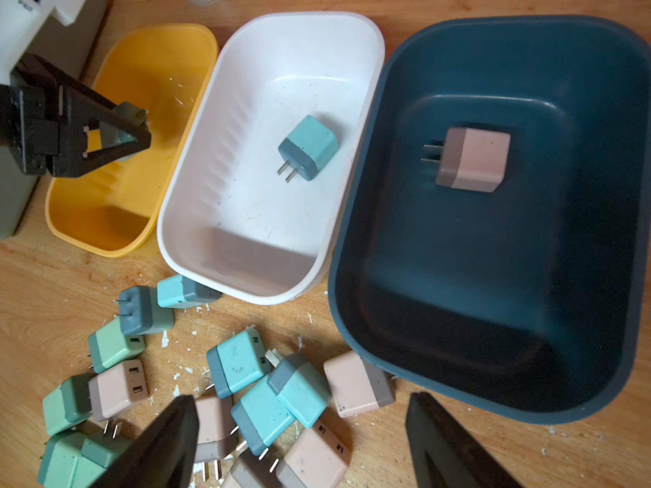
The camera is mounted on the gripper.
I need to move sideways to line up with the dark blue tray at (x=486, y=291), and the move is fourteen centimetres right.
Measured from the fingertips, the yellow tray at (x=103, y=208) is thirty-eight centimetres away.
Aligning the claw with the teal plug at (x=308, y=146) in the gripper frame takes zero centimetres right and five centimetres up.
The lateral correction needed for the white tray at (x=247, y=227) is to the left.
